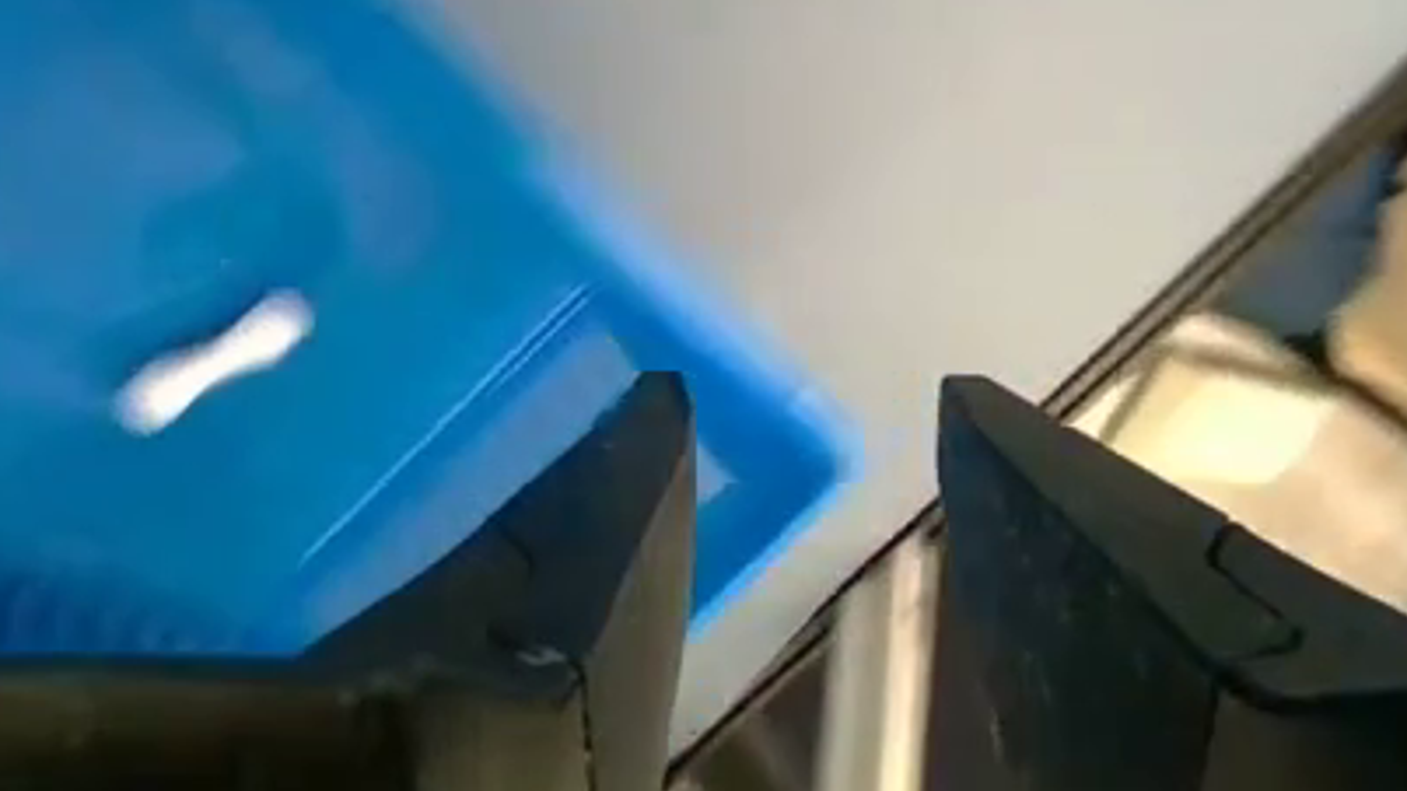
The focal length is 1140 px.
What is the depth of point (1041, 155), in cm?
25.6
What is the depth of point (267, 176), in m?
0.158
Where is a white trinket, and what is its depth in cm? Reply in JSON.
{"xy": [218, 358], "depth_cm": 16.7}
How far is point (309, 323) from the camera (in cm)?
17.4
